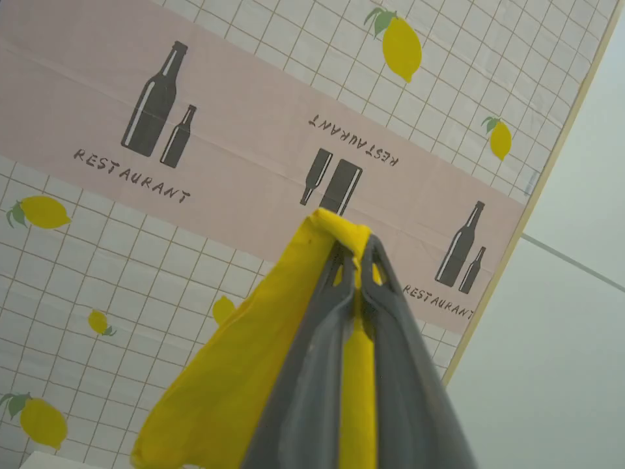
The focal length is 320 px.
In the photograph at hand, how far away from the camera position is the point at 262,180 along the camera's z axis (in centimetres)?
54.8

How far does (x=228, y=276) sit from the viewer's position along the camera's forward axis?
572 millimetres

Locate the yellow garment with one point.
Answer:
(235, 377)

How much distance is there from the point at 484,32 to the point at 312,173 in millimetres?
414

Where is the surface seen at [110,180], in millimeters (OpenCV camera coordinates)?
(-314, -84, 519)

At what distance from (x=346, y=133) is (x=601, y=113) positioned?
2.766ft

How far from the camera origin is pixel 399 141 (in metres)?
0.564

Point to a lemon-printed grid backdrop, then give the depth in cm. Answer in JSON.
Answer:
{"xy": [125, 273], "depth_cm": 54.9}

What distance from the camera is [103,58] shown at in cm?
48.3

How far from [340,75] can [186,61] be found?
0.795 feet

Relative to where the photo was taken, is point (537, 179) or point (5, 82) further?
point (537, 179)

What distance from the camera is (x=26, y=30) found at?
0.464m

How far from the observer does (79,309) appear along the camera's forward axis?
549 mm

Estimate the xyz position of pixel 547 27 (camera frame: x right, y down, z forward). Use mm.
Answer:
(456, -404, 553)

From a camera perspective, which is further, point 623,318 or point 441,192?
point 623,318

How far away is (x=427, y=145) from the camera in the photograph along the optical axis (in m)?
0.572

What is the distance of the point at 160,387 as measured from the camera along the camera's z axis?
1.933 feet

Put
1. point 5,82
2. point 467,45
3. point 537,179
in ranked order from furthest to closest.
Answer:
point 537,179 > point 467,45 > point 5,82

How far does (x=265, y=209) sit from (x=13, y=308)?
0.427 metres
